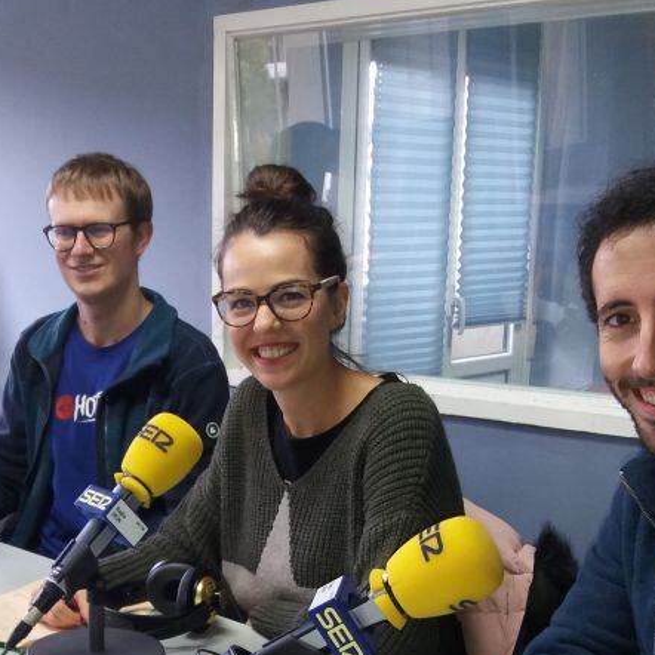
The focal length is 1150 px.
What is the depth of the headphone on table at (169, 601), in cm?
159.2
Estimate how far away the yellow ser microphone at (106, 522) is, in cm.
147.7
